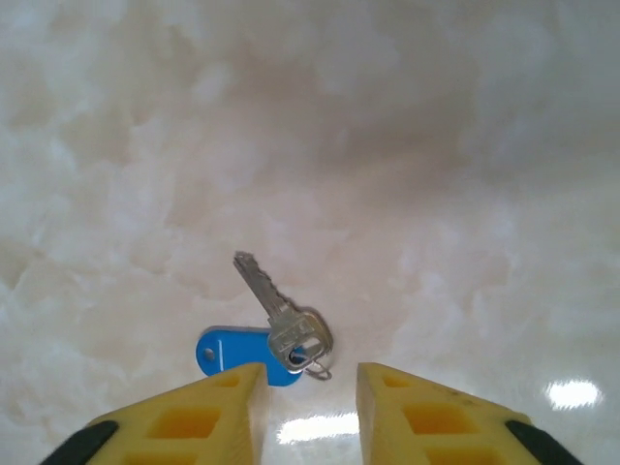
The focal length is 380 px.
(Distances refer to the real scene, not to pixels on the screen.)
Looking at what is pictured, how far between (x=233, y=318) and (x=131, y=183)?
0.238 ft

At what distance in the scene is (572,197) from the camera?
121mm

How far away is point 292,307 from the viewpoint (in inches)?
6.06

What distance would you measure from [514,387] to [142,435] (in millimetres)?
129

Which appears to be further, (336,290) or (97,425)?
(336,290)

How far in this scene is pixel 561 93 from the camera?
0.116 meters

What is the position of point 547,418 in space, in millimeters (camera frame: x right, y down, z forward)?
(86, 66, 136)

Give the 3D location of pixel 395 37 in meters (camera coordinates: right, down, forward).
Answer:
(0.028, -0.066, 0.125)

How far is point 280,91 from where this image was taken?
139mm

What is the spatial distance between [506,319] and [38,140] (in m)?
0.209

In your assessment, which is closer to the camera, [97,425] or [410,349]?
[97,425]

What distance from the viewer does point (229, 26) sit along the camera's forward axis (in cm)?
13.9

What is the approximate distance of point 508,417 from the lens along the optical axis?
0.210ft

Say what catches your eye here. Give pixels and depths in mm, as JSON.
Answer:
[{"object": "blue tag", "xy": [227, 354], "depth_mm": 164}, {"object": "key", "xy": [295, 337], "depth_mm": 156}]

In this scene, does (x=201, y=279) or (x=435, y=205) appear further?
(x=201, y=279)

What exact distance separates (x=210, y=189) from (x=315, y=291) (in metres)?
0.058

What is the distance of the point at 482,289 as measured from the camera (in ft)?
0.438

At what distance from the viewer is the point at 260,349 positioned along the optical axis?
0.160 m
